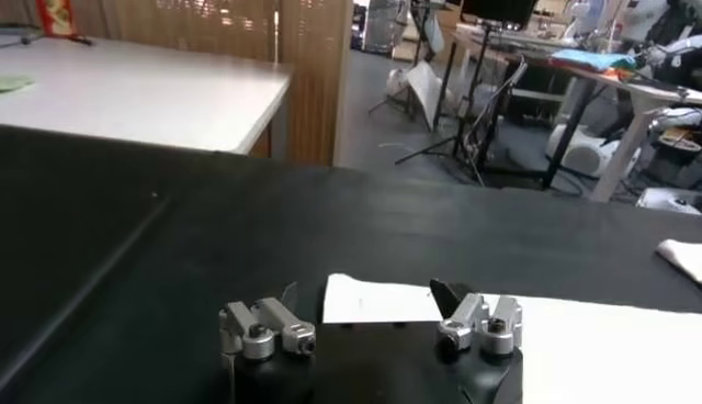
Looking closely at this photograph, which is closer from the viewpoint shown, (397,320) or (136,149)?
(397,320)

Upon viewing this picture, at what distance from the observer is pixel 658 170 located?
2.55 metres

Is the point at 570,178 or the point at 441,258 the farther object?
the point at 570,178

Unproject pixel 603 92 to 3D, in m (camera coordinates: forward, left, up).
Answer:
(2.863, -2.024, 0.885)

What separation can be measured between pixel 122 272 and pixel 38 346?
2.62 inches

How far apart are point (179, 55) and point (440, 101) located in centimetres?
259.3

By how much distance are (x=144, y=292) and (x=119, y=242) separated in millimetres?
68

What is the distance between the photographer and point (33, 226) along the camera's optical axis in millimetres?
302

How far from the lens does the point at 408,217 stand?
1.255 feet

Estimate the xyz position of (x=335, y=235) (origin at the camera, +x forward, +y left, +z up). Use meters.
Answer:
(0.342, 0.016, -0.030)

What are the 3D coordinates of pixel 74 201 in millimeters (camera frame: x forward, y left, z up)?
(337, 262, 2)

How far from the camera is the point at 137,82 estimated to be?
0.67 meters

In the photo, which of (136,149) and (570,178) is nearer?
(136,149)

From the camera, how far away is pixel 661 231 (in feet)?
1.40

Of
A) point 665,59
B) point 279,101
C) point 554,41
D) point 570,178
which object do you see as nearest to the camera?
point 279,101

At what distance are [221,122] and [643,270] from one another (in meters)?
0.57

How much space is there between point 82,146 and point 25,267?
21.6 cm

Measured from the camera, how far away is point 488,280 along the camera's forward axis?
31.6 cm

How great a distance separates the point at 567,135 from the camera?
213.6 centimetres

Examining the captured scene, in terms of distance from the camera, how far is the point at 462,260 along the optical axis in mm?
334

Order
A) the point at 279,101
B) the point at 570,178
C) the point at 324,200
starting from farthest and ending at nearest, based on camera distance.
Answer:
the point at 570,178 → the point at 279,101 → the point at 324,200

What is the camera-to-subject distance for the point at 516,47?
2.21 meters

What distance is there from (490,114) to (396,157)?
67.8 cm
